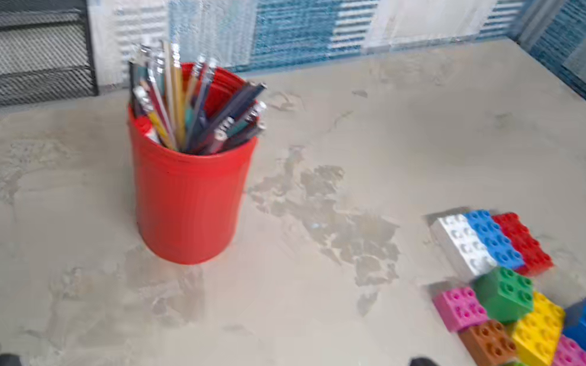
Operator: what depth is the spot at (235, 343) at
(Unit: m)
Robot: I'd say 0.36 m.
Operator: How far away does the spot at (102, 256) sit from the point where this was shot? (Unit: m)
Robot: I'd say 0.37 m.
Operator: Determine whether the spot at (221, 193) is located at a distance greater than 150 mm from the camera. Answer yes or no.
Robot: Yes
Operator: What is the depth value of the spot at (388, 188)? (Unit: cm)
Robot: Estimated at 51 cm.
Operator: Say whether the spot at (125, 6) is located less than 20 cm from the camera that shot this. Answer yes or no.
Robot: No
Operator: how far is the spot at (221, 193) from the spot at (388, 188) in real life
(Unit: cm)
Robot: Approximately 25 cm.
